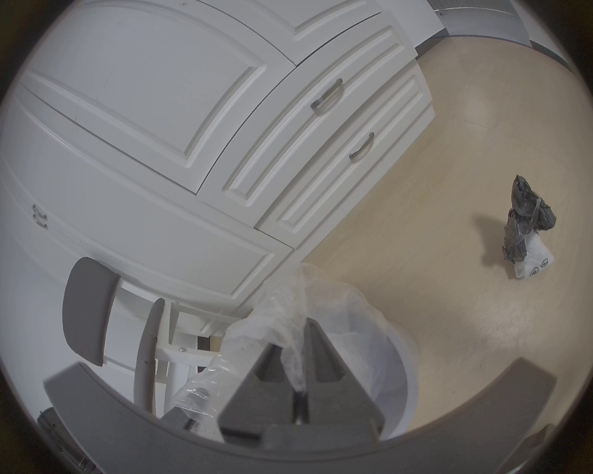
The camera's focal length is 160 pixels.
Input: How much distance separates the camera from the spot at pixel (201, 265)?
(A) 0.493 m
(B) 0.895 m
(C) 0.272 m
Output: A
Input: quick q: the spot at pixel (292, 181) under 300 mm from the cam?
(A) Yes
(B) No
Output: B
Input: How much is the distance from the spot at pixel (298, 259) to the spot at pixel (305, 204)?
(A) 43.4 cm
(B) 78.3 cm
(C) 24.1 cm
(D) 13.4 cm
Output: C
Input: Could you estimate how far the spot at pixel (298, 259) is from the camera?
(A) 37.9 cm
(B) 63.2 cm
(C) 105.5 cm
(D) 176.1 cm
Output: B
